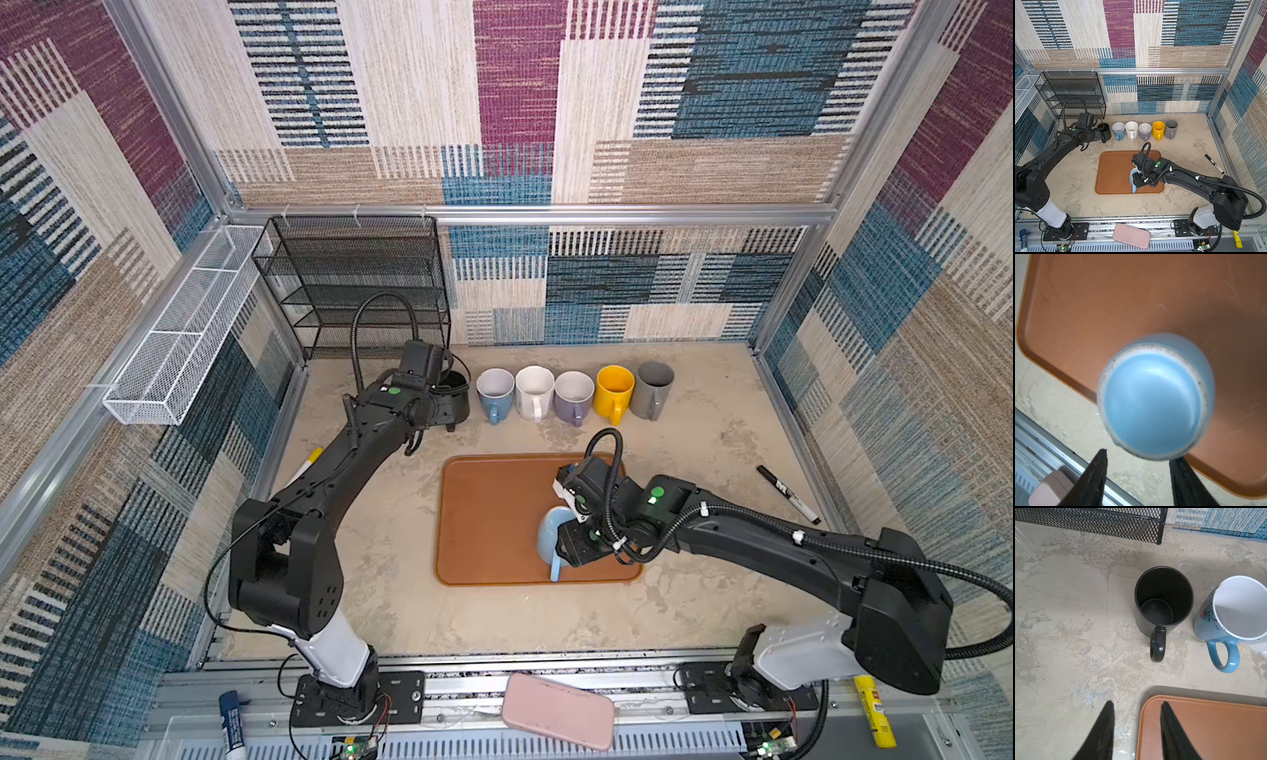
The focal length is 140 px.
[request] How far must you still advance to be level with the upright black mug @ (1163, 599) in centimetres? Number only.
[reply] 21
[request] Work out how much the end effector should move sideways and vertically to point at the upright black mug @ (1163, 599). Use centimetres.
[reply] 5 right; 1 up
